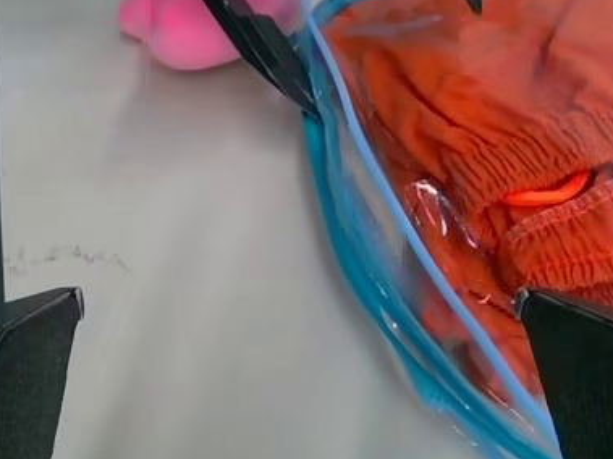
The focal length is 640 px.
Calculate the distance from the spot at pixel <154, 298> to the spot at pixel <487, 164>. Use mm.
~127 mm
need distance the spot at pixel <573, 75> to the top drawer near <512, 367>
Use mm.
Not visible
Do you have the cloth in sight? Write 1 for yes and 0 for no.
1
